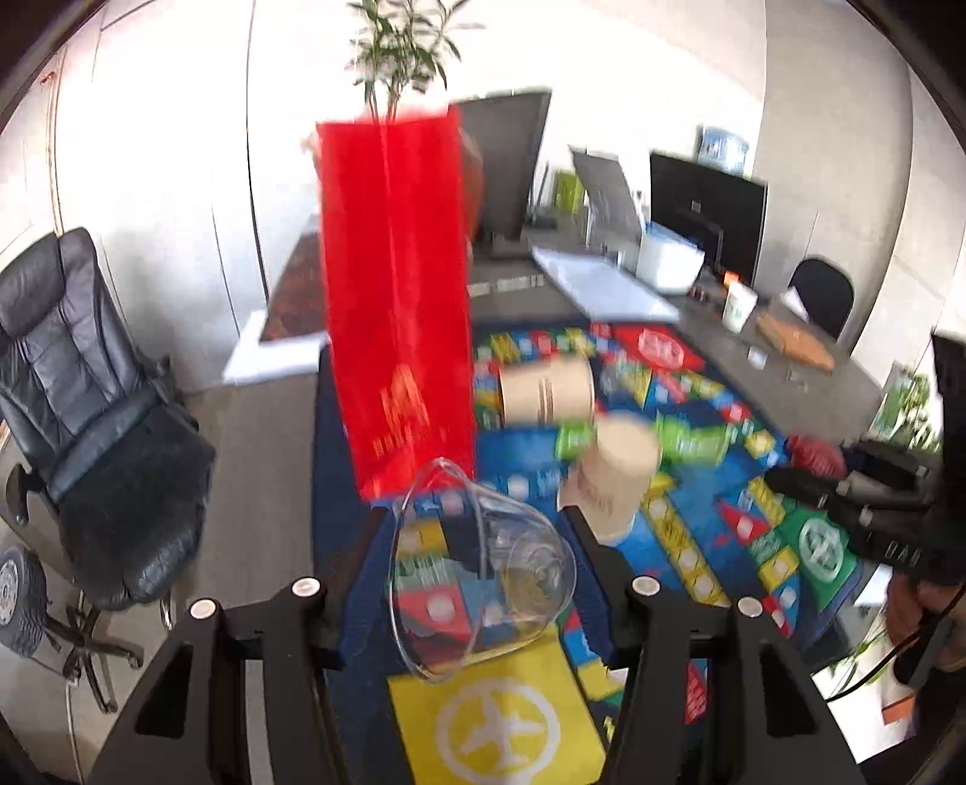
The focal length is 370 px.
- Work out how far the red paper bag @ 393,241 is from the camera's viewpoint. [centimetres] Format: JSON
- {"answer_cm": 18.4}
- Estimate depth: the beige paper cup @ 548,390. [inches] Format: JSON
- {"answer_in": 13.1}
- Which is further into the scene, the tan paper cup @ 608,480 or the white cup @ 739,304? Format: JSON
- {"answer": "white cup"}
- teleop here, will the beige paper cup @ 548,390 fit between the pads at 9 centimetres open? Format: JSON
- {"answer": true}
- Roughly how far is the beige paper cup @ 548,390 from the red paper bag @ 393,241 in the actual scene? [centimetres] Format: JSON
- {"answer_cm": 19.8}
